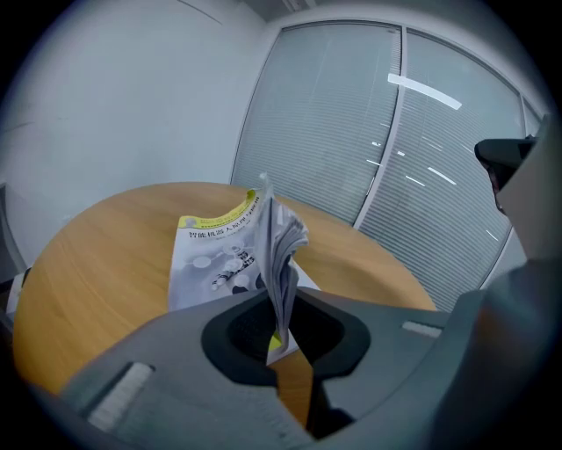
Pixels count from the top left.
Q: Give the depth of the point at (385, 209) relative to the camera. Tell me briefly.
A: Around 24.3 inches.
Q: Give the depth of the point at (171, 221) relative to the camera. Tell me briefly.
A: Around 9.3 inches.
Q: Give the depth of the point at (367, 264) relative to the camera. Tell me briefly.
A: Around 12.6 inches.
